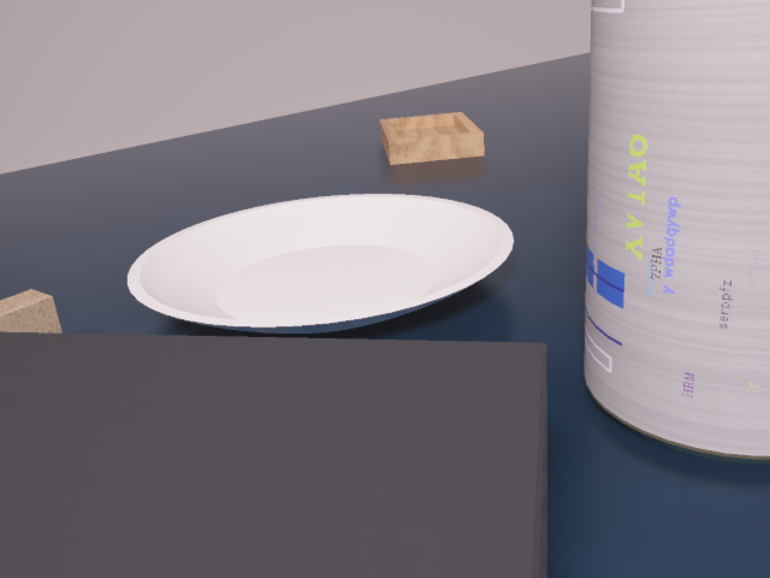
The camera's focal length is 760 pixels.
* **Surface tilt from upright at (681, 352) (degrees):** 0
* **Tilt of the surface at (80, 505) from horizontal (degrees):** 0
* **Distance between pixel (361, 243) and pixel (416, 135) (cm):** 22
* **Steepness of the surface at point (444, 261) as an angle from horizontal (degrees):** 27
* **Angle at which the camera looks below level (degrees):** 22
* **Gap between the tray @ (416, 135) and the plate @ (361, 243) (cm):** 13
